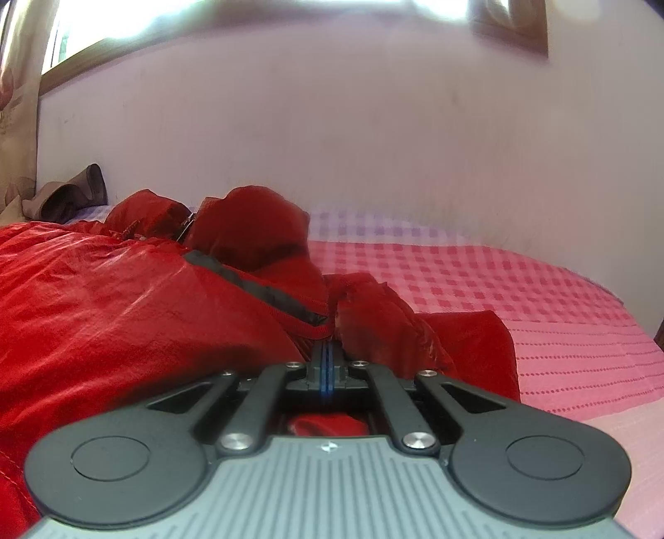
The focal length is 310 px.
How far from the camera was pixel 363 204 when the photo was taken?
0.399 meters

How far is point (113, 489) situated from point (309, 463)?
36 millimetres

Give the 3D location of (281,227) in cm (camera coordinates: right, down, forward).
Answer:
(-3.4, -3.2, 22.7)

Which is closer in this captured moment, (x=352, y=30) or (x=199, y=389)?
(x=199, y=389)

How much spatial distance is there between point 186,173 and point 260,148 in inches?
5.21

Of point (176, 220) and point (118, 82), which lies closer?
point (176, 220)

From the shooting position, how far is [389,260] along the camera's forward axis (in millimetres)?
340

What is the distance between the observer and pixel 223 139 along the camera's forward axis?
15.73 inches

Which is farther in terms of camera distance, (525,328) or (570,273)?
(570,273)

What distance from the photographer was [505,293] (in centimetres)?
28.1

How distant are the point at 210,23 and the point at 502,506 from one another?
0.568m

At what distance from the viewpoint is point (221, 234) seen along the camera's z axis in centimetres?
20.7

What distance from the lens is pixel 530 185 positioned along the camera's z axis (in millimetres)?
347

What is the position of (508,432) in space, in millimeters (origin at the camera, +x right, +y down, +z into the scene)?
(39, 35, 50)

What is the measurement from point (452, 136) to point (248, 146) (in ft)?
0.909

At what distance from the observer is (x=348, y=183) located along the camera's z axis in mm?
393

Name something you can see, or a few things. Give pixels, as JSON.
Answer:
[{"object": "black strip", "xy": [256, 288]}, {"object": "red jacket", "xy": [124, 290]}, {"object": "red ribbed hem", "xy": [311, 329]}]

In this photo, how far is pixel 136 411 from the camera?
5.6 cm
